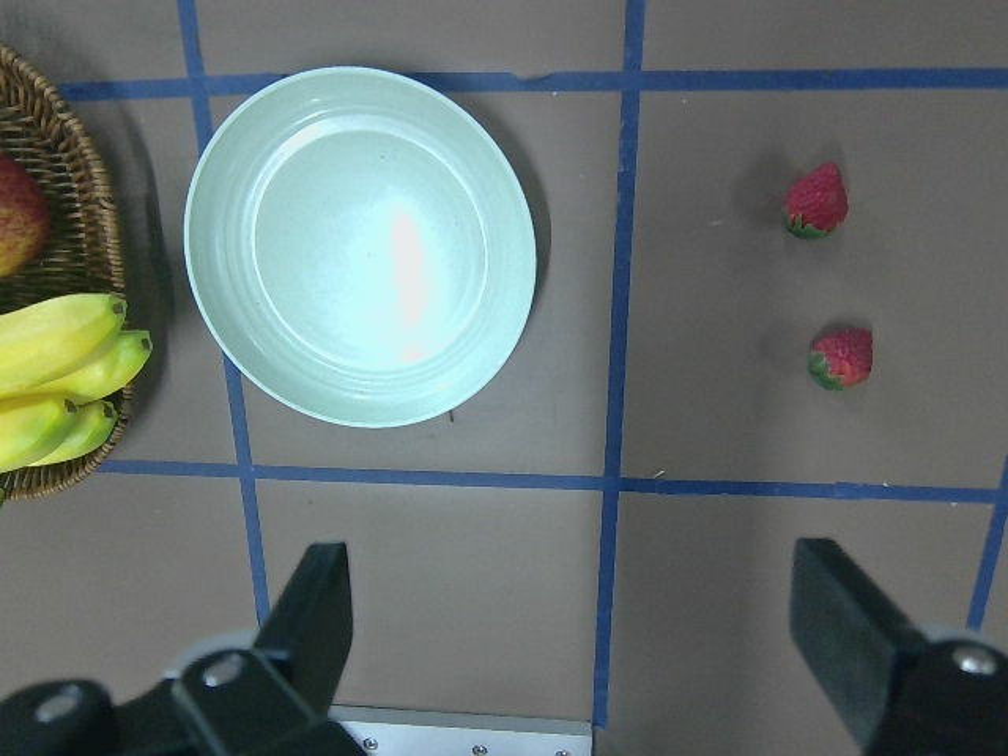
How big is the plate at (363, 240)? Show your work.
Physical span ≈ 19.5 cm
Edges: (359, 68), (359, 426)
Span in the image = 426 - 68 = 358 px
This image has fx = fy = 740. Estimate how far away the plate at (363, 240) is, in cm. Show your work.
Depth = focal length · physical span / span in the image = 740 · 19.5 / 358 = 40.3 cm
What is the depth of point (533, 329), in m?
0.434
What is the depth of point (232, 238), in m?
0.417
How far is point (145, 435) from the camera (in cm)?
47.7
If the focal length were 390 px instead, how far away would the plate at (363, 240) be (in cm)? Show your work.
Depth = focal length · physical span / span in the image = 390 · 19.5 / 358 = 21.2 cm
